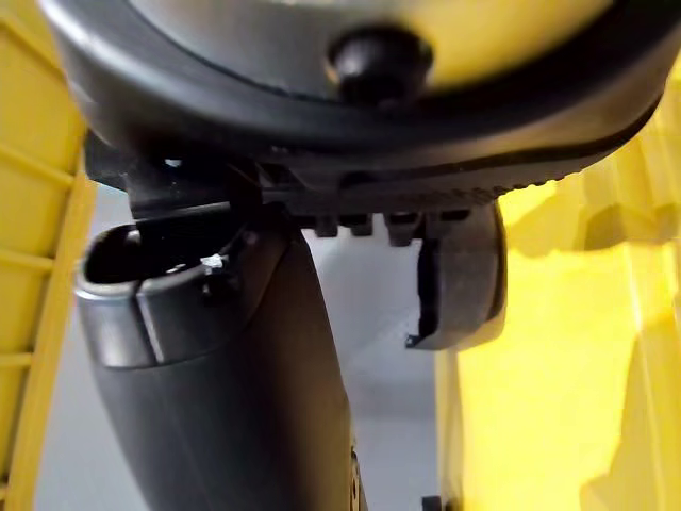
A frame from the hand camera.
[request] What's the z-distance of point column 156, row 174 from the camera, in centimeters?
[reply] 6.7 cm
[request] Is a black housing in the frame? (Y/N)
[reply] Y
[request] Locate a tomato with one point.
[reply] I don't see the tomato anywhere in the frame.
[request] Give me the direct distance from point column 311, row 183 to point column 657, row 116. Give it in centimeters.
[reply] 9.6 cm
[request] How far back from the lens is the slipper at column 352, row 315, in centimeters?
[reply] I don't see the slipper anywhere in the frame.
